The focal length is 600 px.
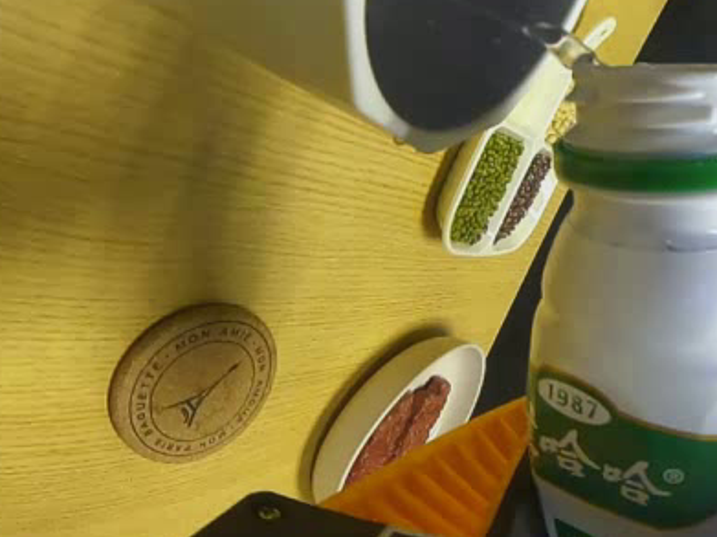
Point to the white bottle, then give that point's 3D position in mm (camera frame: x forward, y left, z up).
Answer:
(683, 376), at (78, -45, -20)

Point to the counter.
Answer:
(17, 156)

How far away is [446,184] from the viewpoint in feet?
1.288

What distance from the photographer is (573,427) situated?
0.312 ft

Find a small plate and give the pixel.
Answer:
(397,416)

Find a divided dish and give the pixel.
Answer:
(503,184)

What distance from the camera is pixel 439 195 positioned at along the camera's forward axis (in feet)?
1.328

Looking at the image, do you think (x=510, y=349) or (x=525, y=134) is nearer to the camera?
(x=525, y=134)

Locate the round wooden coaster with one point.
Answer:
(193, 380)

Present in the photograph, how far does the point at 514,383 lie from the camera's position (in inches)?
31.57

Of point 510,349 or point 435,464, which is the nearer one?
point 435,464

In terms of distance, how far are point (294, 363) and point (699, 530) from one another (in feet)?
0.968

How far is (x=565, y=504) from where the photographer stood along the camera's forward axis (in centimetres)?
10.7

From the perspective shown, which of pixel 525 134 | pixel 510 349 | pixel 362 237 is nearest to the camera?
pixel 362 237

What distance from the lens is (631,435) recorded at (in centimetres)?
8.5

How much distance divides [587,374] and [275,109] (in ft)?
0.644

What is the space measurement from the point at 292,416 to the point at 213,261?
16.2 cm

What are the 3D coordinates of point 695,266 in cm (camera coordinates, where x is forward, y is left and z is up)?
(7.4, -4.6, -0.1)

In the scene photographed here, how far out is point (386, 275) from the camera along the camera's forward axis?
41.1cm

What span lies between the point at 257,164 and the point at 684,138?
211 millimetres

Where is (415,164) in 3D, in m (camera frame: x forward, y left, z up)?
(0.359, -0.034, 0.071)

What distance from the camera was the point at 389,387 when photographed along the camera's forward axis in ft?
1.404
